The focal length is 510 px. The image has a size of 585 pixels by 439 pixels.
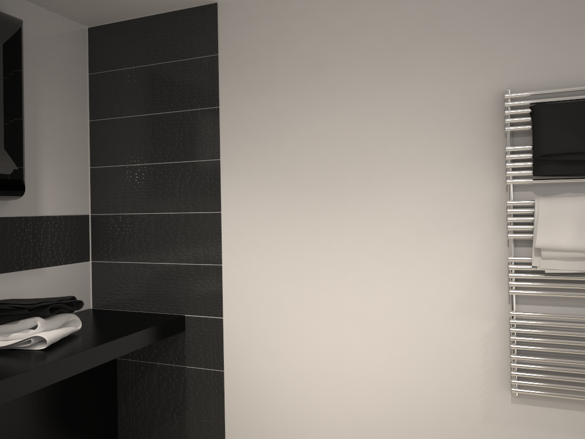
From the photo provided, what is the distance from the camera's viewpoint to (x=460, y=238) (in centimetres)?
224

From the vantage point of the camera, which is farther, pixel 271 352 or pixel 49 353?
pixel 271 352

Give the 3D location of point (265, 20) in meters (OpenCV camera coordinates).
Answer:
(-0.14, -0.93, 2.60)

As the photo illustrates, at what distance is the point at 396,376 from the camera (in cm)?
234

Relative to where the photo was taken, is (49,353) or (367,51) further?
(367,51)

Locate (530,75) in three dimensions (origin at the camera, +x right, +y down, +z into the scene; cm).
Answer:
(100, -54, 213)

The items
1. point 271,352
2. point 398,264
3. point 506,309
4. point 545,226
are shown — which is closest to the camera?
point 545,226

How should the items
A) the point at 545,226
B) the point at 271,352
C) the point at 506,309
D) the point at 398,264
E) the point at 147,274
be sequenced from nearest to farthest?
the point at 545,226 < the point at 506,309 < the point at 398,264 < the point at 271,352 < the point at 147,274

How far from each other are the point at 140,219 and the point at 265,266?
32.3 inches

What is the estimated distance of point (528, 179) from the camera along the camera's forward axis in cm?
209

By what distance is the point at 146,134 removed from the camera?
2870 millimetres

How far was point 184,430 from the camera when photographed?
2.77 metres

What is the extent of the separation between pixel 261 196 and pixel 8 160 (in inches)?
46.0

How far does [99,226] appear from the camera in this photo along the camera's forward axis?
300 cm

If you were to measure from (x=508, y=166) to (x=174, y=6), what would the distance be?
75.1 inches

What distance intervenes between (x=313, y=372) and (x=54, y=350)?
118 cm

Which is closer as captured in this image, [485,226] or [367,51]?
[485,226]

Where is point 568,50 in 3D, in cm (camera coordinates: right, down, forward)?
(113, -63, 208)

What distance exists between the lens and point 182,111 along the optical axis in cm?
278

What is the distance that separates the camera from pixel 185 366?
2.77 meters

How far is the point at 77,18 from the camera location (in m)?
2.90

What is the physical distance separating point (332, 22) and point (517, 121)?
98cm

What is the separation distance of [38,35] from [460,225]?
2.37 metres
